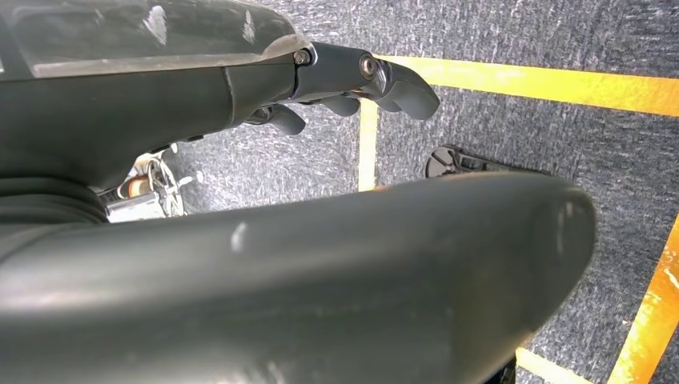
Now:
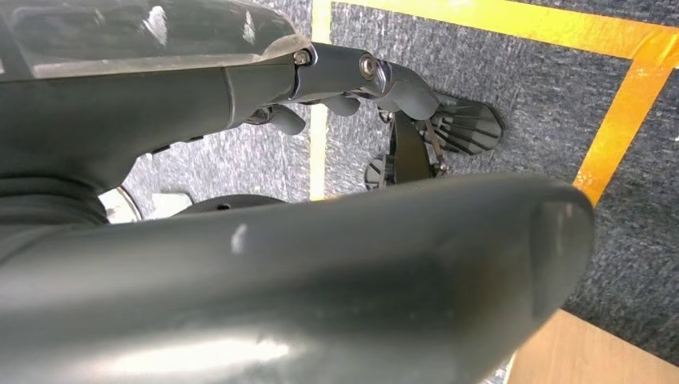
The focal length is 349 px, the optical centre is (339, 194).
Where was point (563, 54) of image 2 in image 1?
[627, 118]
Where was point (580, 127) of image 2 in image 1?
[660, 196]
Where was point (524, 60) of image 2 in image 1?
[583, 126]
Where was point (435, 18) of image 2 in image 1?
[482, 89]
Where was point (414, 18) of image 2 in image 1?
[460, 91]
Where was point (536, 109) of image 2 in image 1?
[602, 176]
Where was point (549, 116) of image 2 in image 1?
[619, 184]
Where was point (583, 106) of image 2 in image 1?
[660, 173]
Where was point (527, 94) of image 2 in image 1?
[589, 160]
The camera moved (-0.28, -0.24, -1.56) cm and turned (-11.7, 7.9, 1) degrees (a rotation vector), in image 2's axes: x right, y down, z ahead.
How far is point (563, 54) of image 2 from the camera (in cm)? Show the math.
Match in image 1: (627, 118)
Lens distortion: small
With the camera's turn undone = (627, 118) rotated by (11.7, -7.9, -1) degrees = (567, 46)
Shift in y = 46 − 54 = -8 px, too small to triangulate
Estimated depth ≈ 45.2 cm
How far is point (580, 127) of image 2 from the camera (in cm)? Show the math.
Match in image 1: (660, 196)
Lens distortion: small
With the camera's turn undone = (660, 196) rotated by (11.7, -7.9, -1) degrees = (585, 123)
Shift in x = 585 − 580 = 5 px, too small to triangulate
Estimated depth ≈ 48.2 cm
